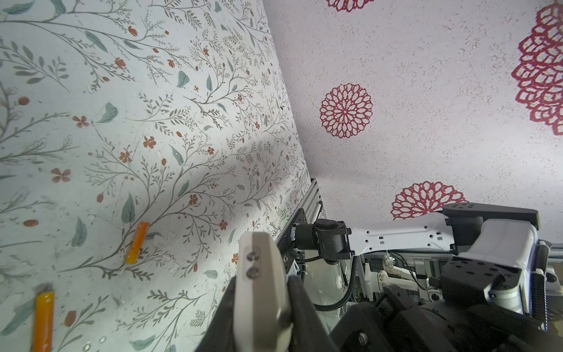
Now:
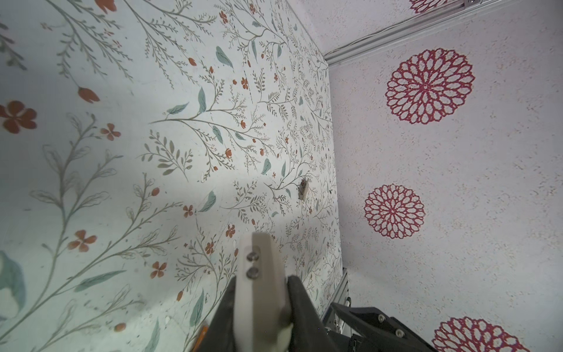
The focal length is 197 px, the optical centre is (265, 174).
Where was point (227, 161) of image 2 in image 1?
[121, 72]
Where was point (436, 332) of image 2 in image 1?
[393, 204]
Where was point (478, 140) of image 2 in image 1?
[411, 10]
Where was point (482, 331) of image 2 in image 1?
[427, 190]
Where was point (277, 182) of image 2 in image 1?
[203, 95]
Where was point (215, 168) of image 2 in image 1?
[106, 79]
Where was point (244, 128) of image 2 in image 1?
[135, 36]
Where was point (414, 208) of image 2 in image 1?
[363, 101]
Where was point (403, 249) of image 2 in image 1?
[359, 144]
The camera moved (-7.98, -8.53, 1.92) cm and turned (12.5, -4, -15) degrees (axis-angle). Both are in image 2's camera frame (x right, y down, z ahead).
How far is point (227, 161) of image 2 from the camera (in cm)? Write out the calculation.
Same point in image 1: (121, 72)
Lens distortion: small, but non-square pixels can throw off triangulation
Depth ≈ 25.7 cm
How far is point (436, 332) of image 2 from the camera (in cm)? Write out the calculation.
Same point in image 1: (393, 204)
Lens distortion: small, but non-square pixels can throw off triangulation
Depth ≈ 59.7 cm
